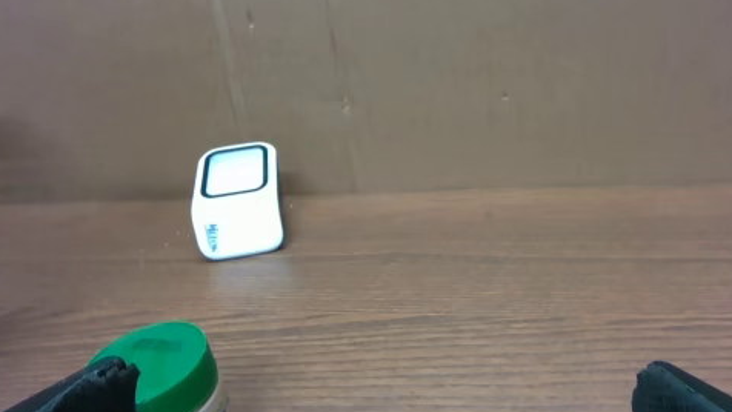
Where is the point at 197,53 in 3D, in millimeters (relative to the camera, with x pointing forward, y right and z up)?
(634, -208, 191)

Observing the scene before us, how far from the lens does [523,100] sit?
56.6 centimetres

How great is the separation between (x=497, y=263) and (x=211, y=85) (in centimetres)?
42.4

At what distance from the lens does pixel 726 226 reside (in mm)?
467

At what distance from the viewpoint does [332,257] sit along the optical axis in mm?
516

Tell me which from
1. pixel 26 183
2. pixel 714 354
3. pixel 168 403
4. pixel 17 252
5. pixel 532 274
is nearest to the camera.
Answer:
pixel 168 403

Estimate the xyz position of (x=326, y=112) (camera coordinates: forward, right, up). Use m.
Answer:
(0.629, -0.047, 0.116)

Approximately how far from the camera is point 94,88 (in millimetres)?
690

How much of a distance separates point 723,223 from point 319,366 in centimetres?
41.8

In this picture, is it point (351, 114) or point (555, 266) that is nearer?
point (555, 266)

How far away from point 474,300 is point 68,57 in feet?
2.017

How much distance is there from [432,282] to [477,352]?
10.1 centimetres

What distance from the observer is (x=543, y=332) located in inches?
14.61

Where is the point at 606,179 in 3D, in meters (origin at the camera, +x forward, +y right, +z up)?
(0.583, 0.291, 0.032)

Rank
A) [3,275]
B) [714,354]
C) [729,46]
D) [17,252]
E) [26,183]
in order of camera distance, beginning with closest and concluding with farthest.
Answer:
[714,354]
[729,46]
[3,275]
[17,252]
[26,183]

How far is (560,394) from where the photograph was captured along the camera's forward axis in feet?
1.037

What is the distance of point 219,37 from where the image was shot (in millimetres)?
617

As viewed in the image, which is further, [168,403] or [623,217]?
[623,217]

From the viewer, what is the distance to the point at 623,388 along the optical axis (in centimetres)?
31.2

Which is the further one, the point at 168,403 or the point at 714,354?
the point at 714,354

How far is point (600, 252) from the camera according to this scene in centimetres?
45.8

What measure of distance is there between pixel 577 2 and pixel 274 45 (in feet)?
1.137

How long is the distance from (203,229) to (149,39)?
280 mm
